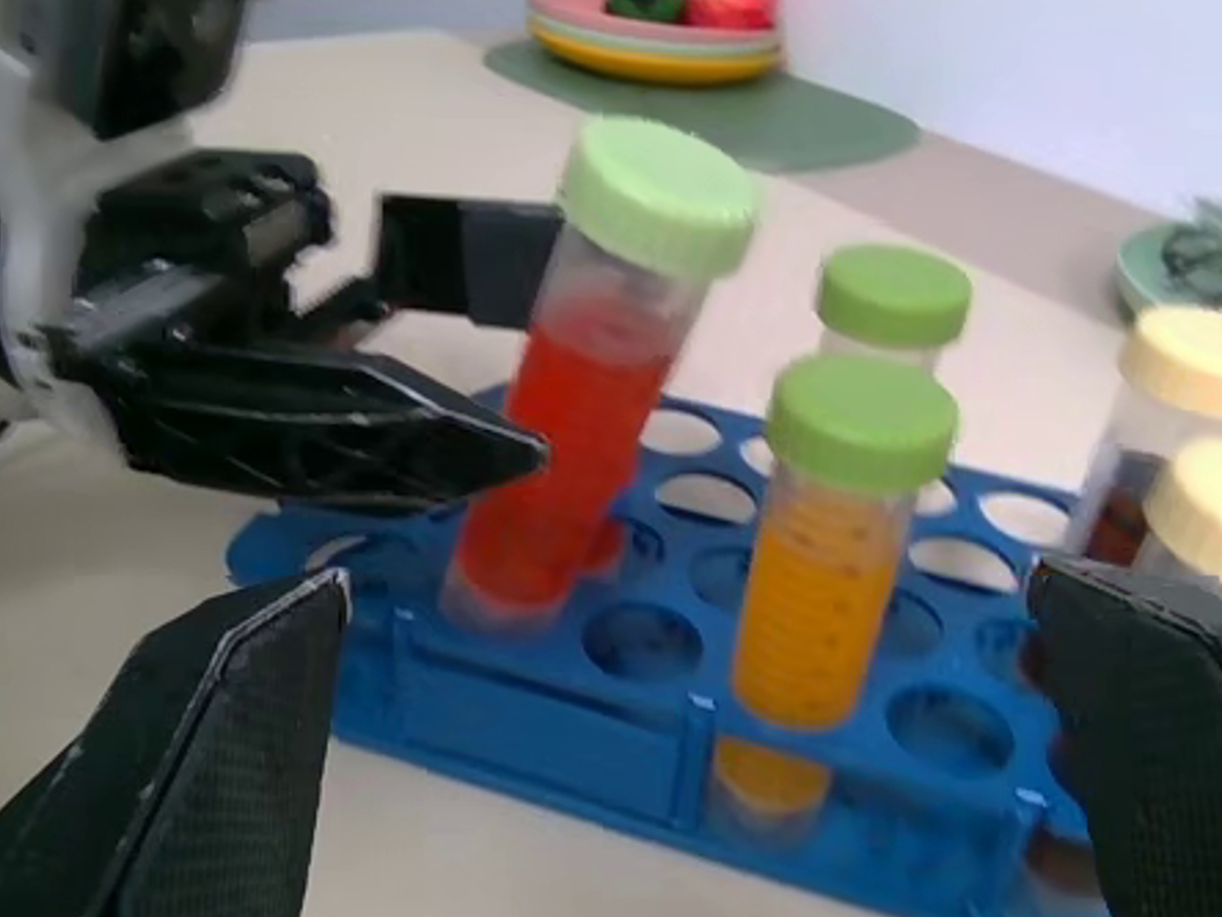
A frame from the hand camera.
How far away from the viewer does the green cap located at (661, 199) sit? Use cm. Roughly is fine.
18 centimetres.

To grasp the green cap located at (661, 199), what opening width is needed? Use cm. Roughly is fine.
3 centimetres.

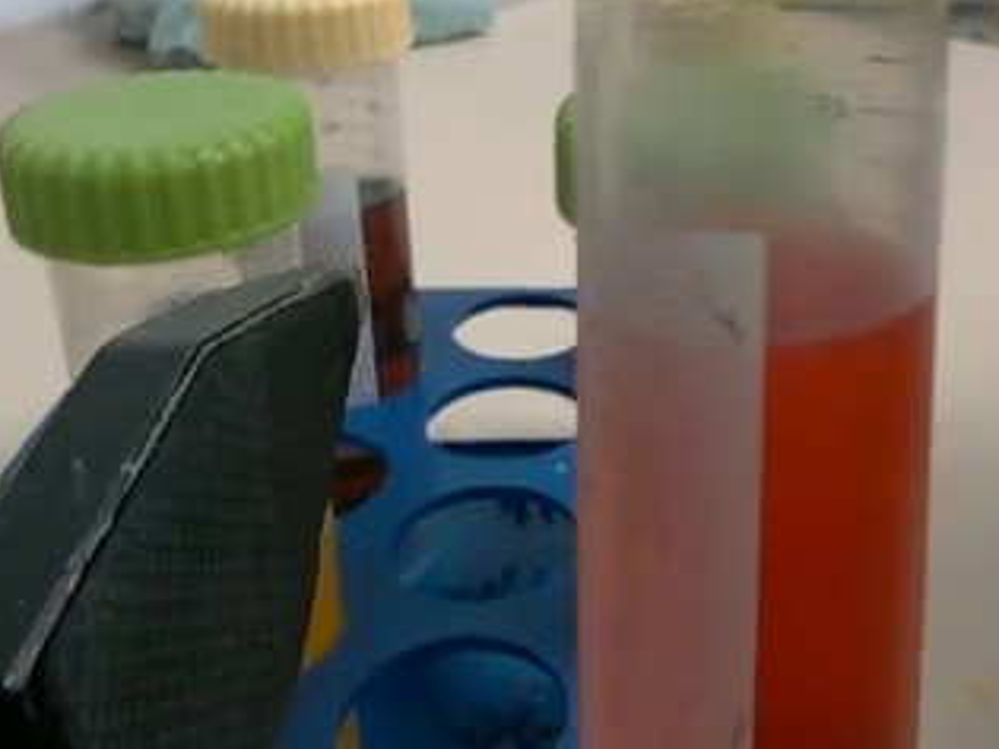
How far away from the viewer does the green cap located at (166, 163) sit? Use cm. Roughly is fine.
13 centimetres.

